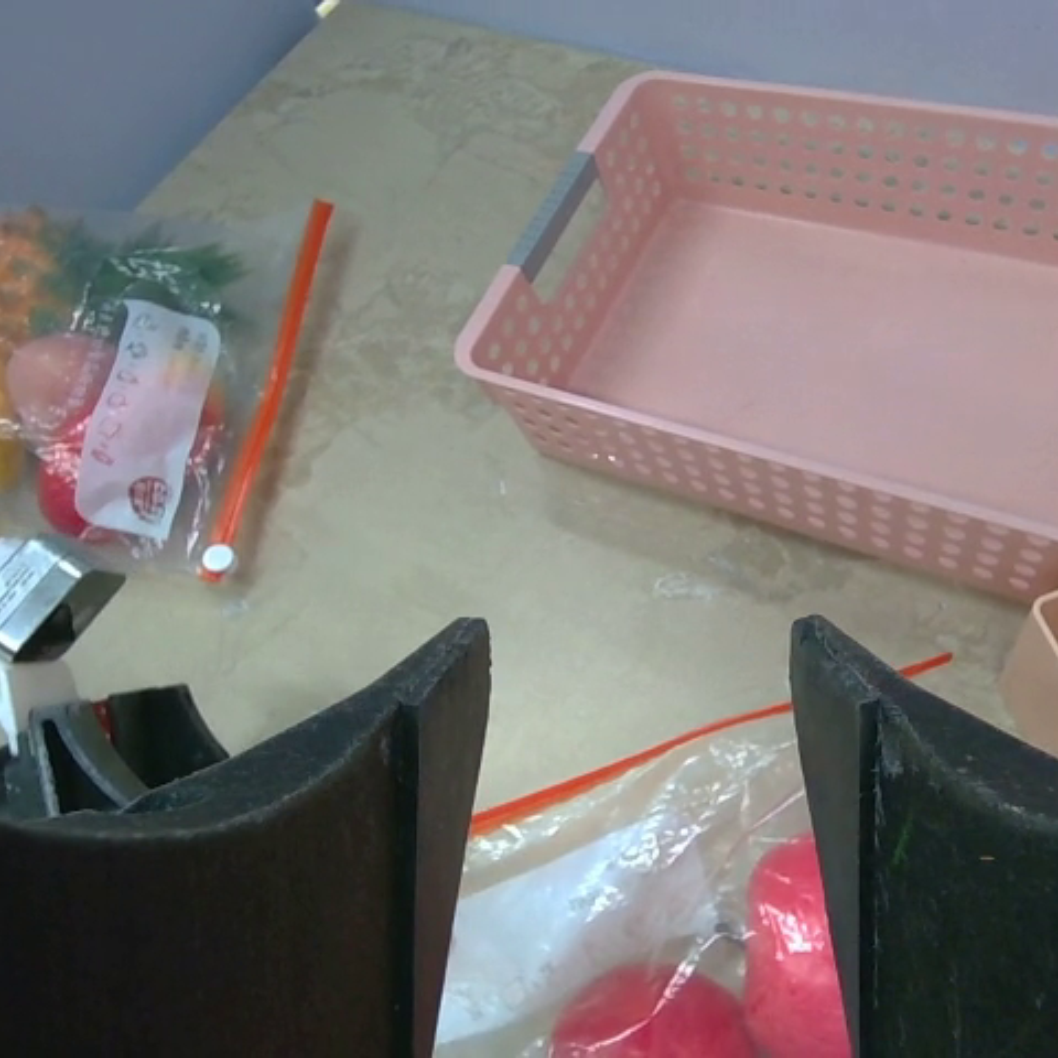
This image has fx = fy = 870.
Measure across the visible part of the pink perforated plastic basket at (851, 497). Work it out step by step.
True span ~ 21.6 cm
Edge pixels: (770, 524), (900, 100)
Apparent span = sqrt((900 - 770)**2 + (524 - 100)**2) = 443 px
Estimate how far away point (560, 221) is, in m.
0.436
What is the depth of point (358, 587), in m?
0.459
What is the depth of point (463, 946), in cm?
32.4
